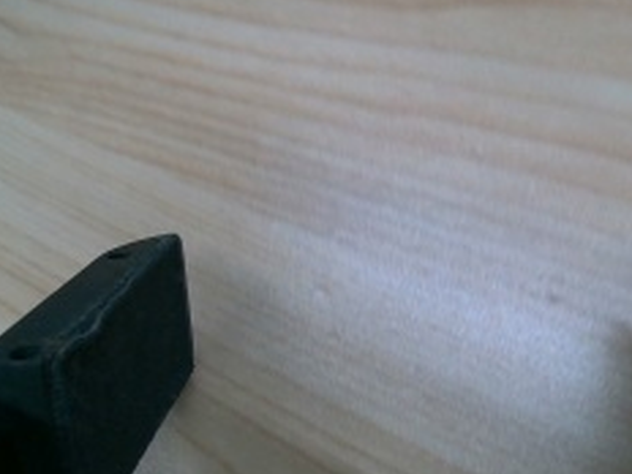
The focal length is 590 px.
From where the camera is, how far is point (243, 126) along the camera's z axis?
0.131 metres

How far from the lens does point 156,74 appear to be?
5.49 inches

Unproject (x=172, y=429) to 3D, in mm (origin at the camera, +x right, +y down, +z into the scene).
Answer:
(-24, 33, 106)

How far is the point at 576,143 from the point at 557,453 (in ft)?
0.212

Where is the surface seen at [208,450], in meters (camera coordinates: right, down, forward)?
(-0.018, 0.037, 0.103)

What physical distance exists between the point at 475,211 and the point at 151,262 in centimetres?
6.4

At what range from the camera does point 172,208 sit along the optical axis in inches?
4.86

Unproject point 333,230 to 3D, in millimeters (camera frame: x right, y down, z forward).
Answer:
(4, -1, 118)

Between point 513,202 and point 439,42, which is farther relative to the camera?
point 439,42

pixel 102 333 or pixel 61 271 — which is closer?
pixel 102 333

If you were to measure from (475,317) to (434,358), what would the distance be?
0.036ft

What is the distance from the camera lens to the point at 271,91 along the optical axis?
13.5 cm

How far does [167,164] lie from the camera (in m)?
0.128

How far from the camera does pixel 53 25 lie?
0.149 meters

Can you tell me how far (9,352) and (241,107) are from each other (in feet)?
0.266

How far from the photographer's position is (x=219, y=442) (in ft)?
0.340

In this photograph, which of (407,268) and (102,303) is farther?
(407,268)

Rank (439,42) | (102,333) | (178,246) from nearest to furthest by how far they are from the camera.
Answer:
(102,333), (178,246), (439,42)

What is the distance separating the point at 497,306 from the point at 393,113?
0.048 meters

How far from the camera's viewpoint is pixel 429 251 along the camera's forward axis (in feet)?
0.375

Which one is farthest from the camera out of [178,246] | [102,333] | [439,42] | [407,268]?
[439,42]

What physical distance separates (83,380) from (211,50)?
0.309 feet

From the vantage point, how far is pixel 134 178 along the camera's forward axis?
127 millimetres
